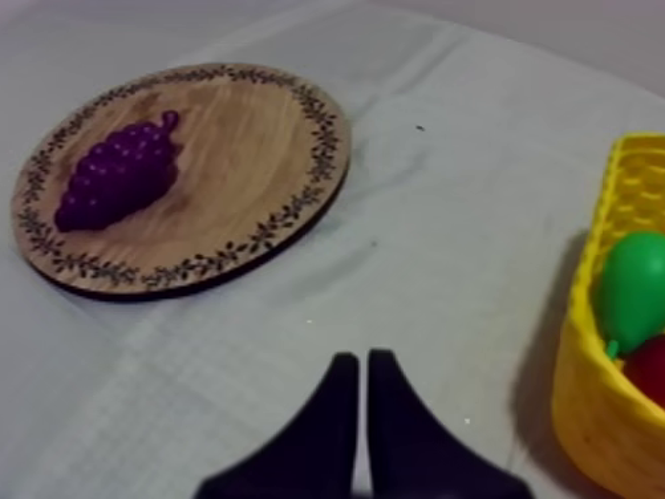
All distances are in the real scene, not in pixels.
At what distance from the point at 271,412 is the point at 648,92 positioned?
0.558 m

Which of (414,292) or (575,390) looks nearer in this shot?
(575,390)

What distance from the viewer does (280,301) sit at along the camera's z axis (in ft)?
1.079

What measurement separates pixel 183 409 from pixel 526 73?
0.489 metres

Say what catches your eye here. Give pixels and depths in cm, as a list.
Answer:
- pear [644, 282]: 27.2 cm
- yellow basket [601, 412]: 18.9 cm

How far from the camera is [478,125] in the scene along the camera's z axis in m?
0.457

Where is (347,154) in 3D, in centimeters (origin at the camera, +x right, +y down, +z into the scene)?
(1.1, -7.5, 40.5)

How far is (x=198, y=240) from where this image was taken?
35.7 centimetres

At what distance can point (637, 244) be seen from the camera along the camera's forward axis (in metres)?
0.282

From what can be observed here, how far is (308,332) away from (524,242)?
172 mm

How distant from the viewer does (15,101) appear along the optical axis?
0.526 metres

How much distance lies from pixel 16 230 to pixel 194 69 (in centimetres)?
25.8

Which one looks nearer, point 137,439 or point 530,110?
point 137,439

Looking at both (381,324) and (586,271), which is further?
(381,324)

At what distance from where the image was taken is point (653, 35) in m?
0.484

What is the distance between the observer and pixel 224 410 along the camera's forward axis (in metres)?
0.279

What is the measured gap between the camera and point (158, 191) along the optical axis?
1.281 feet

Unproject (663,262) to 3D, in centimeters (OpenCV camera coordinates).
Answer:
(20.2, 0.8, 27.1)
